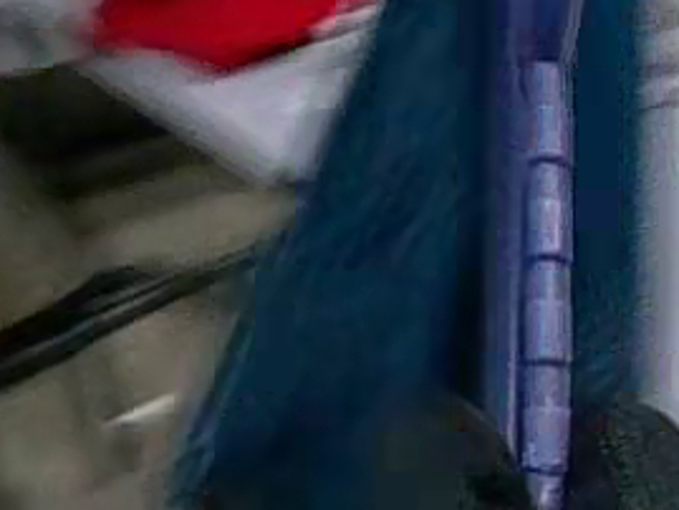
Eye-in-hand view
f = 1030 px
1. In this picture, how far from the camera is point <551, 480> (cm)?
7.8 centimetres
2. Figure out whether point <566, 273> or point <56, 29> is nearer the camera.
Point <566, 273>
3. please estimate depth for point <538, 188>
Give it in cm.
10.2 centimetres
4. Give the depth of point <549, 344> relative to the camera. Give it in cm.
8.9 centimetres
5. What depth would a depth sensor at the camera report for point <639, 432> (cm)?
7.7 centimetres
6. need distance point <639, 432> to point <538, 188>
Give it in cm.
3.3 centimetres
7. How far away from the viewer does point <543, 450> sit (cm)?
8.1 centimetres
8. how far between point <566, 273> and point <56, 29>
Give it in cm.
78.8 centimetres
